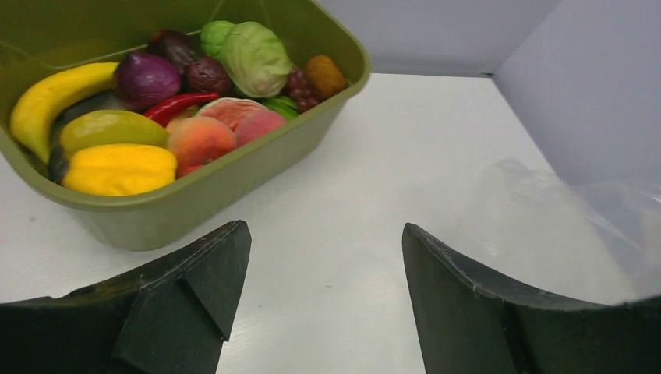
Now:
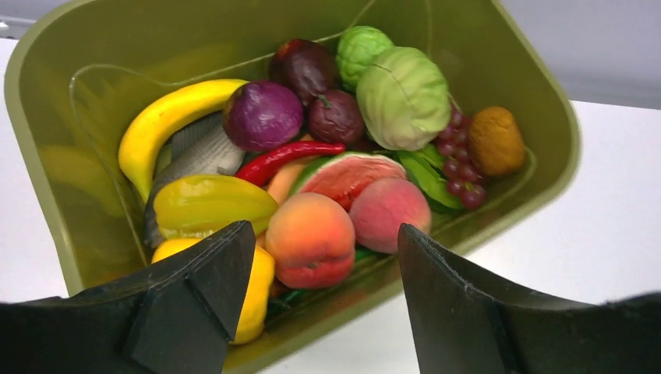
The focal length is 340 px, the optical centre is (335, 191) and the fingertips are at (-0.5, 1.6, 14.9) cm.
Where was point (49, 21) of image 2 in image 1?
out of view
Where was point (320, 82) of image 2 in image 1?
[191, 55]
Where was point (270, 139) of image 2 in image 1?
[156, 91]
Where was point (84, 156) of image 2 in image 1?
out of view
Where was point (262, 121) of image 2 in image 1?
[147, 77]
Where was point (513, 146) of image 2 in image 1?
[334, 73]
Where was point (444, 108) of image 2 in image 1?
[285, 58]
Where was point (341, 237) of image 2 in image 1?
[224, 134]
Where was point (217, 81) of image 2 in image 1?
[101, 63]
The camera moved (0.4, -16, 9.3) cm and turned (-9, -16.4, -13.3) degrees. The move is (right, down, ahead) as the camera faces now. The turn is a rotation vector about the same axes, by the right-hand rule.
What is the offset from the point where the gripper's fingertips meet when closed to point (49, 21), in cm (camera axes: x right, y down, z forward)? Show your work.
In image 1: out of view, so can't triangulate
Depth ≈ 22.2 cm
Right of the camera ≈ -18.9 cm
Down from the camera ≈ -11.2 cm
Offset = (right, down, depth) - fingertips = (-18.9, -11.2, 22.2) - (-0.5, 1.6, 14.9) = (-18.4, -12.8, 7.3) cm
If I closed now, would that point be between the fingertips? no
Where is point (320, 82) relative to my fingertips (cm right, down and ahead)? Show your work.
In image 1: (191, 55)
Lens distortion: small
With the camera's turn undone = (191, 55) rotated by (9, 16.4, 13.3) degrees = (329, -20)
Disparity in y = -20 - 82 = -102 px
Pixels from centre = -20 - 191 = -211 px
Depth = (focal length × move down - pixels from centre × move ahead) / disparity = (340 × (-16) - (-211) × 9.3) / (-102) = (-5440 - (-1962.3)) / (-102) = -3477.7 / (-102) = 34.1 cm
Right of the camera = (x - centre x) × depth / focal length = (320 - 335) × 34.1 / 340 = -1.5 cm
Down from the camera = (y - centre y) × depth / focal length = (82 - 191) × 34.1 / 340 = -10.9 cm
Offset = (right, down, depth) - fingertips = (-1.5, -10.9, 34.1) - (-0.5, 1.6, 14.9) = (-1.0, -12.5, 19.2) cm
If I closed now, would that point be between the fingertips? no
